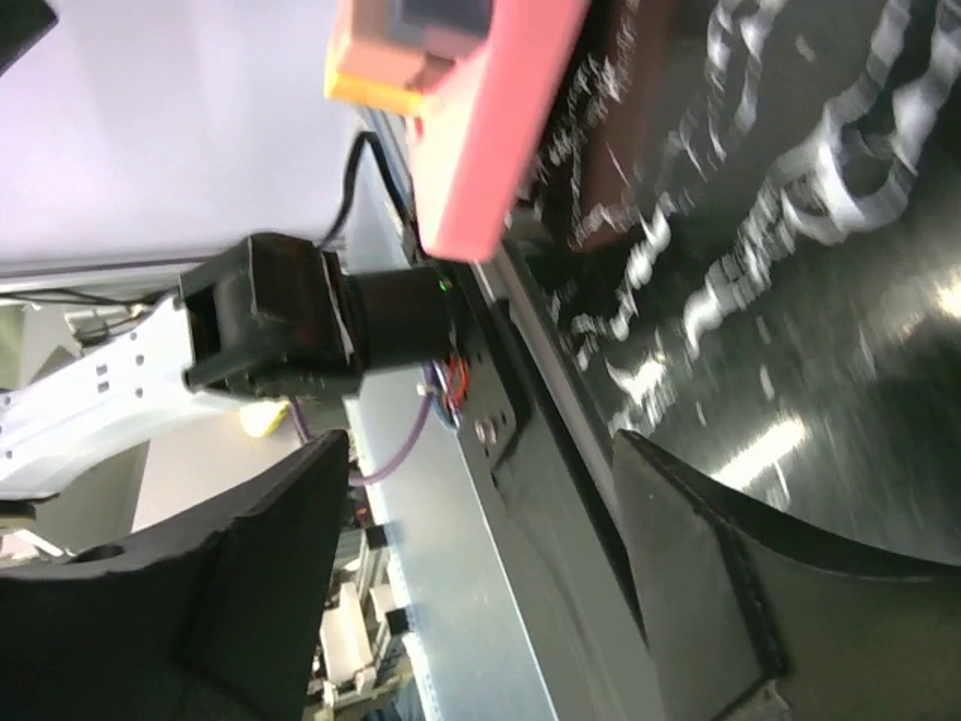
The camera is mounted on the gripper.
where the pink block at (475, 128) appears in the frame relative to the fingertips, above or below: above
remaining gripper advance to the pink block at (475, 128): 13.7 cm
